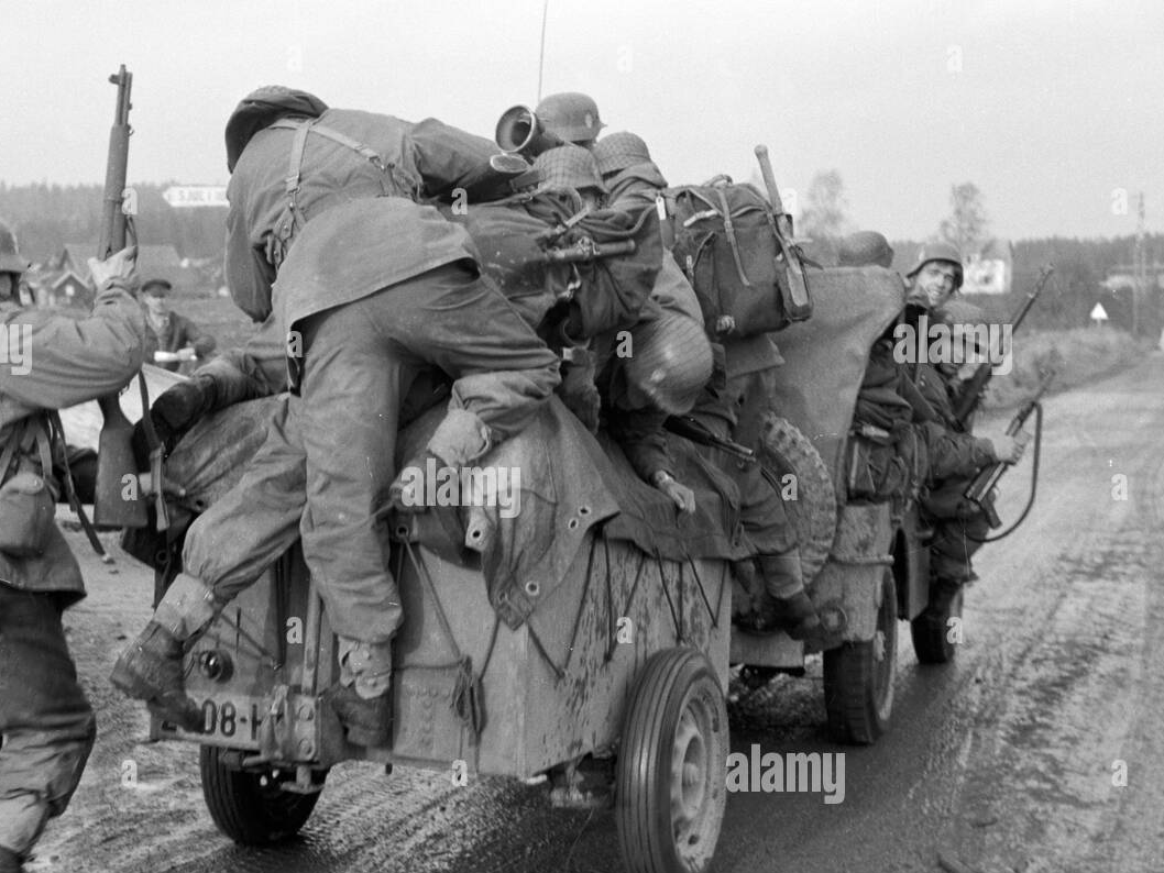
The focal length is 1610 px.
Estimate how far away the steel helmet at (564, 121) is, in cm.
679.3
